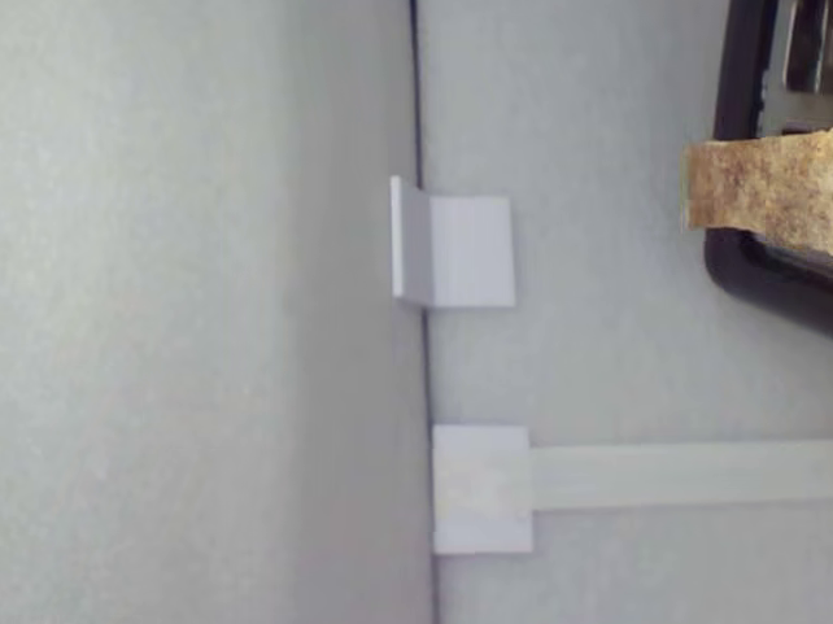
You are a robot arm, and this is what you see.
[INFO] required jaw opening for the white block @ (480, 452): 5.8 centimetres
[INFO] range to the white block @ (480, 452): 58.4 centimetres
